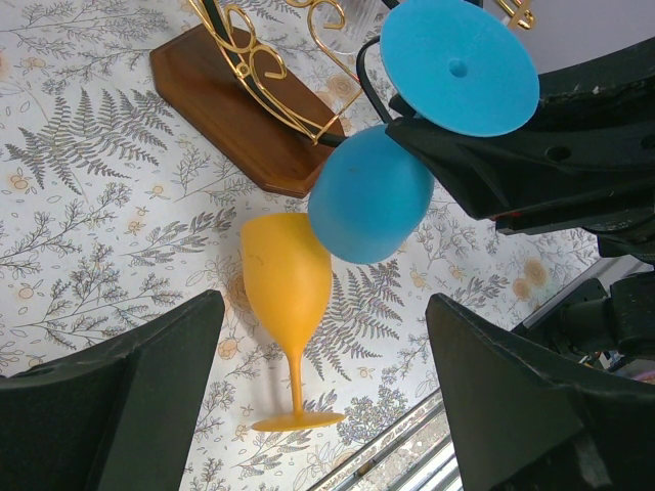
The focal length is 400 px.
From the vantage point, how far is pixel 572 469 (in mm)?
64

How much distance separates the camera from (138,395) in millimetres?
85

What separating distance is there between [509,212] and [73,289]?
0.33 metres

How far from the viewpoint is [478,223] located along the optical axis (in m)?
0.52

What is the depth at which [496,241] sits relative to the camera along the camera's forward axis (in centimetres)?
52.4

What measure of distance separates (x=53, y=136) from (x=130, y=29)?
14.9cm

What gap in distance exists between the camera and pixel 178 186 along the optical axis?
0.38 meters

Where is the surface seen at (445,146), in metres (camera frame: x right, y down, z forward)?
(0.058, -0.052, 0.197)

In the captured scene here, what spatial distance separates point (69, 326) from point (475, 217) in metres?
0.31

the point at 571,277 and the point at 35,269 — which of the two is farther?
the point at 571,277

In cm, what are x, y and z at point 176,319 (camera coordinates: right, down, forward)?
(-4.3, 1.9, 11.0)

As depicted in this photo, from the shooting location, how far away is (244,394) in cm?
34.6

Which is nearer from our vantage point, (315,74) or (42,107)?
(42,107)

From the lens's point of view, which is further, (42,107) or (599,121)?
(42,107)

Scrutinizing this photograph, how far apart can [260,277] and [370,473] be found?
0.21m

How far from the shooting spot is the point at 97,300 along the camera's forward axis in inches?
12.76

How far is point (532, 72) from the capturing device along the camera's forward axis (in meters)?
0.17
